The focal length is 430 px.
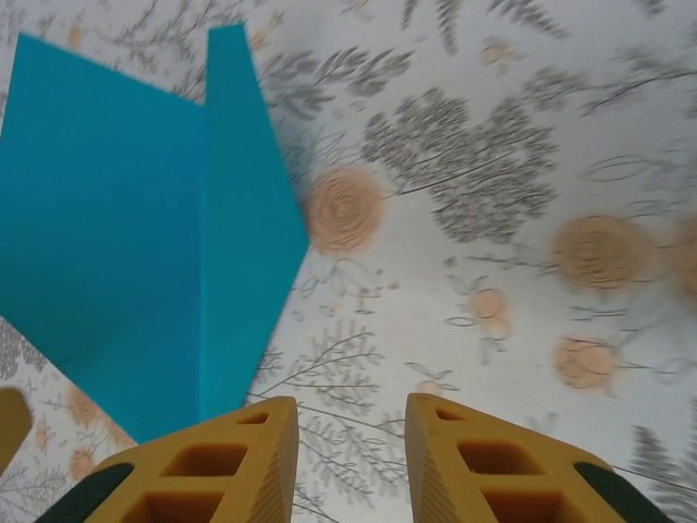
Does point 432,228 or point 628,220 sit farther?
point 432,228

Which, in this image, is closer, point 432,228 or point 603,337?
point 603,337

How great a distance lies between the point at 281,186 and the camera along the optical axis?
18.9cm

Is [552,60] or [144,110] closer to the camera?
[552,60]

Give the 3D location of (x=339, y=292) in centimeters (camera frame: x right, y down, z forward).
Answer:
(-0.5, 1.5, 19.7)

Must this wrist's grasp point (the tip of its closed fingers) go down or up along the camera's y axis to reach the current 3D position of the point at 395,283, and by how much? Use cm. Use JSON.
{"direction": "up", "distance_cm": 2.4}

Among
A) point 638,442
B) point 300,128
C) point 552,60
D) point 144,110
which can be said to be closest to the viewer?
point 638,442

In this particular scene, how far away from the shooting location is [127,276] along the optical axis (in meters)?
0.186

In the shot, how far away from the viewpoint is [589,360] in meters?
0.151

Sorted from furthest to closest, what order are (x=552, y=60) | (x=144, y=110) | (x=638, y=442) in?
(x=144, y=110), (x=552, y=60), (x=638, y=442)

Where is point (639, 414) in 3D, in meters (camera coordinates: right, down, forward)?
(0.097, 0.052, 0.143)

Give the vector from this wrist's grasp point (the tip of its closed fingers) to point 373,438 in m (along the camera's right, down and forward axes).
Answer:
(0.009, 0.042, 0.089)

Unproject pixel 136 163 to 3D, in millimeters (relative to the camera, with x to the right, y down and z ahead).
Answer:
(-93, -42, 187)

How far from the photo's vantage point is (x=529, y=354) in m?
0.159

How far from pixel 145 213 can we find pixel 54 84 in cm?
6.1

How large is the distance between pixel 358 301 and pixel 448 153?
0.244 feet

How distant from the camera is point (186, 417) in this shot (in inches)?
7.90

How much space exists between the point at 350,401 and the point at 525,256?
9.6cm

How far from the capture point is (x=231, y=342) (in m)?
0.196

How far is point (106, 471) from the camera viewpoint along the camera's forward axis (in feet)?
0.206

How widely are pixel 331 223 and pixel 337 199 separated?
12mm

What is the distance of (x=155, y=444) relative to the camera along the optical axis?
0.233ft

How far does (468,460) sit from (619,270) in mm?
111

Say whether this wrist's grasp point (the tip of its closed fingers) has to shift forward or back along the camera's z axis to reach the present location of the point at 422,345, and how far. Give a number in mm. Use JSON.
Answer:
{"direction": "forward", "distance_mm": 84}

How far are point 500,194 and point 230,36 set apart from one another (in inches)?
4.76

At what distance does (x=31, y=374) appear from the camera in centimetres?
29.6

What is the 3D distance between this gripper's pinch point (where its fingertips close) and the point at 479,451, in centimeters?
3.0
